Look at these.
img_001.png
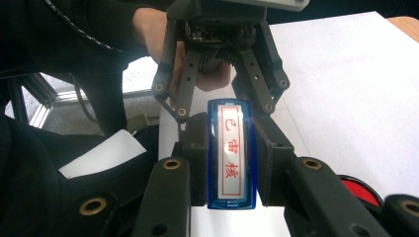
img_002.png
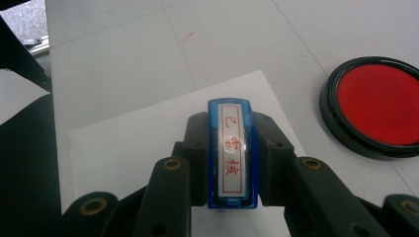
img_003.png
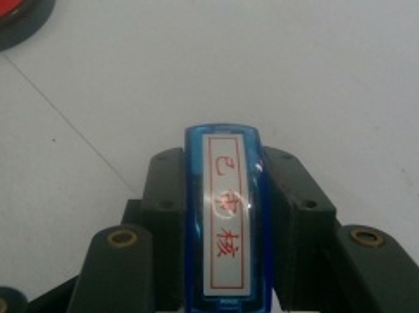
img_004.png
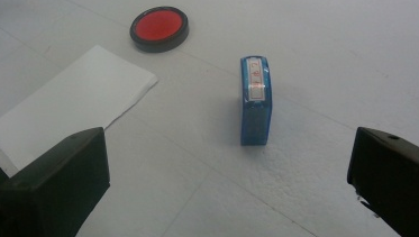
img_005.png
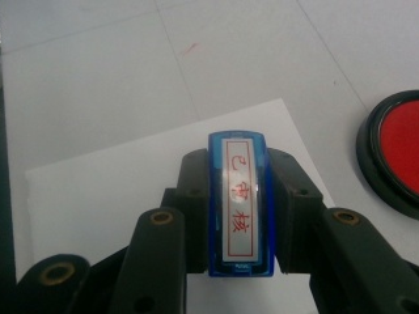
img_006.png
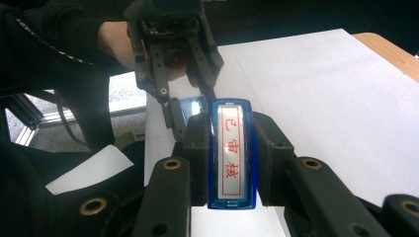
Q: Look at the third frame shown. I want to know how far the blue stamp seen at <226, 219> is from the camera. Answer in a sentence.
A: The blue stamp seen at <226, 219> is at a depth of 84 mm.
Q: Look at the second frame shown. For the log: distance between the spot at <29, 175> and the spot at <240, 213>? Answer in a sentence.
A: The vector from the spot at <29, 175> to the spot at <240, 213> has a length of 144 mm.
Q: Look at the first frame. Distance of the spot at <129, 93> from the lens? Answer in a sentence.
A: Along the camera's viewing axis, the spot at <129, 93> is 1394 mm out.
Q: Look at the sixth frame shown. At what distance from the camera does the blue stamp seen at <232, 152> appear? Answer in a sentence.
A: The estimated depth of the blue stamp seen at <232, 152> from the camera is 84 mm.
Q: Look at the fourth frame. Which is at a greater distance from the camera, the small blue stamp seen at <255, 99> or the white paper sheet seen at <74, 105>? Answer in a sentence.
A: Between the small blue stamp seen at <255, 99> and the white paper sheet seen at <74, 105>, the more distant from the lens is the white paper sheet.
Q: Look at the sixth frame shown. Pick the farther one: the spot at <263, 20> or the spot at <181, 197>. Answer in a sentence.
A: Comparing how far the spot at <263, 20> and the spot at <181, 197> are from the camera, the farther is the spot at <263, 20>.
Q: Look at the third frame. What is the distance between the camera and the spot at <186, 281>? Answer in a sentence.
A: The spot at <186, 281> lies at roughly 82 mm from the camera.
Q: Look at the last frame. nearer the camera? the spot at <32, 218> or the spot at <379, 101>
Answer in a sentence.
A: Weighing the spot at <32, 218> against the spot at <379, 101> for camera distance, the nearer is the spot at <32, 218>.
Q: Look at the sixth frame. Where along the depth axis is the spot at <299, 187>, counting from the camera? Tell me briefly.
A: The spot at <299, 187> is at a depth of 63 mm.
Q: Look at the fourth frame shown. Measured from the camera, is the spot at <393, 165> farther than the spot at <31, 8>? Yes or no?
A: No
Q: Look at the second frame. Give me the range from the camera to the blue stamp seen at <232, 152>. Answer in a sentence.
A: The estimated depth of the blue stamp seen at <232, 152> from the camera is 82 mm.
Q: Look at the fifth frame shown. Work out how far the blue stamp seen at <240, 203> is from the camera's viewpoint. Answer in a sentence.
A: From where the picture was taken, the blue stamp seen at <240, 203> is about 83 mm away.
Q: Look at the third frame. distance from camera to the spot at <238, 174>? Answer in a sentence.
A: Along the camera's viewing axis, the spot at <238, 174> is 88 mm out.
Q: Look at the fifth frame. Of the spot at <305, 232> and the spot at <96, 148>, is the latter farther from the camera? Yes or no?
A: Yes
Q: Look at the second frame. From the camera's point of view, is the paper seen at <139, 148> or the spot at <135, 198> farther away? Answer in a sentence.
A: From the camera's viewpoint, the farther of the spot at <135, 198> and the paper seen at <139, 148> is the paper seen at <139, 148>.
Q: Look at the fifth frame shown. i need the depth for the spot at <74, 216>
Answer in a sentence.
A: The spot at <74, 216> appears at a camera distance of 143 mm.
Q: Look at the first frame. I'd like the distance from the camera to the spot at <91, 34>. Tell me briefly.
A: The depth of the spot at <91, 34> is 255 mm.
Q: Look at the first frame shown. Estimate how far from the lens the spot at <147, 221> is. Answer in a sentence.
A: In camera coordinates, the spot at <147, 221> has a depth of 48 mm.
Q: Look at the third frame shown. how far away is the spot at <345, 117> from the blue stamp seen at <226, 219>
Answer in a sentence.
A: The vector from the blue stamp seen at <226, 219> to the spot at <345, 117> has a length of 106 mm.
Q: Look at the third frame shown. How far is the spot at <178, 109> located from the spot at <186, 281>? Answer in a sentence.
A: The 3D distance between the spot at <178, 109> and the spot at <186, 281> comes to 94 mm.
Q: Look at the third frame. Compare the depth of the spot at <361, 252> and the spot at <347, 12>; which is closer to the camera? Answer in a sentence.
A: Of the two, the spot at <361, 252> and the spot at <347, 12>, the one nearest the camera is the spot at <361, 252>.
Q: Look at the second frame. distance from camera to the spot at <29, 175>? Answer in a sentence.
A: Relative to the camera, the spot at <29, 175> sits at a depth of 146 mm.
